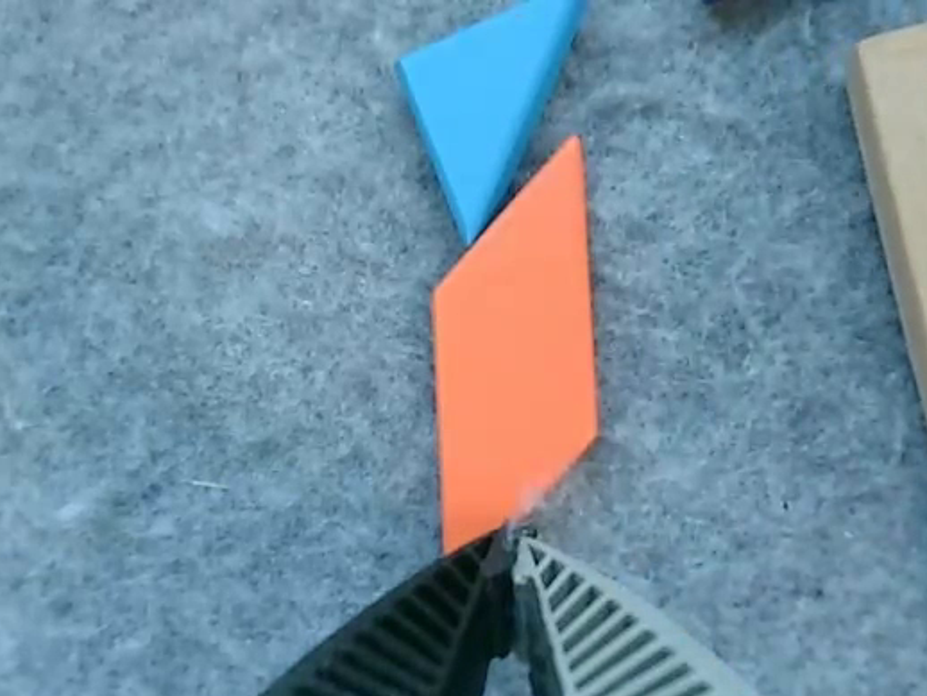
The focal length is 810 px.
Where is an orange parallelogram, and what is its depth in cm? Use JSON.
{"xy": [512, 348], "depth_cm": 12.5}
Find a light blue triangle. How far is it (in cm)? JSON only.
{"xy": [487, 84], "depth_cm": 12.9}
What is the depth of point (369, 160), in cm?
13.8
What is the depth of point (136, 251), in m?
0.141
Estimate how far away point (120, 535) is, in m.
0.138
